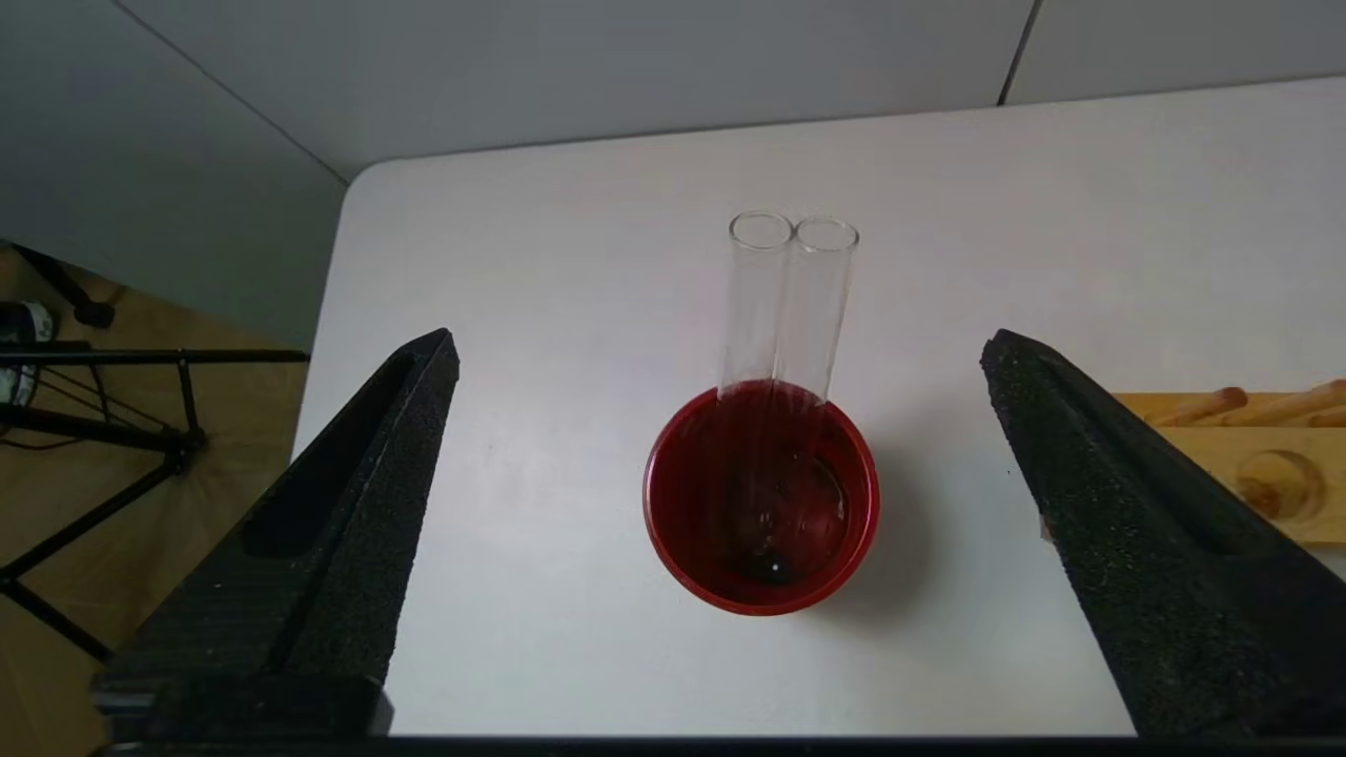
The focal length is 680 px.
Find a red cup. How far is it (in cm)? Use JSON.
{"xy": [685, 471], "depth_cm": 27.4}
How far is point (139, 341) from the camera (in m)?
1.473
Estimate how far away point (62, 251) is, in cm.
64.1
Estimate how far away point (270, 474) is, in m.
1.311
